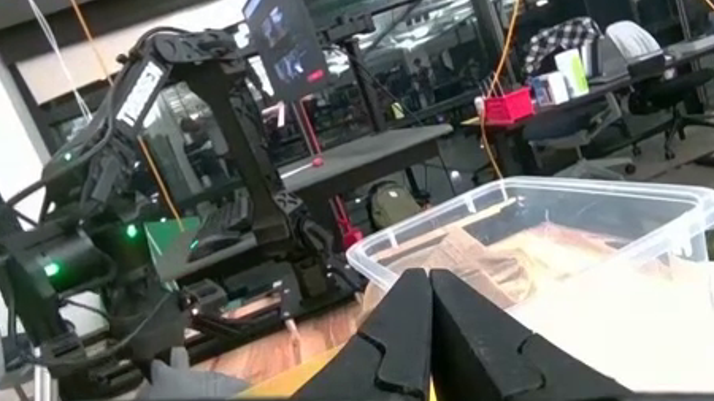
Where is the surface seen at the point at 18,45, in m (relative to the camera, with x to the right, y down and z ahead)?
(-1.890, -0.869, 2.938)

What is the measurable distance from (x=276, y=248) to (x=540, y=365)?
2.298 feet

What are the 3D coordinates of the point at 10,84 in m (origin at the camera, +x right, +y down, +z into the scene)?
(-1.931, -0.646, 2.934)

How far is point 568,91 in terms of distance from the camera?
2755 millimetres

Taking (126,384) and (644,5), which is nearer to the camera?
(126,384)

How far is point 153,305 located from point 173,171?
120.45 inches

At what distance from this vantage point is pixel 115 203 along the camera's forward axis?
1.715 ft

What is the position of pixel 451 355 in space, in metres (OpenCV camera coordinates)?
(0.015, 0.025, 0.081)

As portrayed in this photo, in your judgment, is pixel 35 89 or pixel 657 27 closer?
pixel 35 89

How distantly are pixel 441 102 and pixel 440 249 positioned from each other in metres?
3.191

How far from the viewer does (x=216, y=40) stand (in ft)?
2.281

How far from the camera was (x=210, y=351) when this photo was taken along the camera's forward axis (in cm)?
78.1

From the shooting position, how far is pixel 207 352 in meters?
0.781

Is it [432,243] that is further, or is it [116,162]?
[116,162]

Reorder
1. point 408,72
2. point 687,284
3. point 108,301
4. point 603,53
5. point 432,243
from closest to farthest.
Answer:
point 687,284, point 432,243, point 108,301, point 603,53, point 408,72

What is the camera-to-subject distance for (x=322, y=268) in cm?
78.1

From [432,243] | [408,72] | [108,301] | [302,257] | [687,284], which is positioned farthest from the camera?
[408,72]

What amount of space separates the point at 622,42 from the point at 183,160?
9.167 ft

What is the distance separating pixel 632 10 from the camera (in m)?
3.683

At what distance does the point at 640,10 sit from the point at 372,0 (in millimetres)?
2047

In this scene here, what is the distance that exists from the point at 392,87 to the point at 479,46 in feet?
2.174

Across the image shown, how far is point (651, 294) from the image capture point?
252 millimetres

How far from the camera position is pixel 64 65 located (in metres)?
2.981
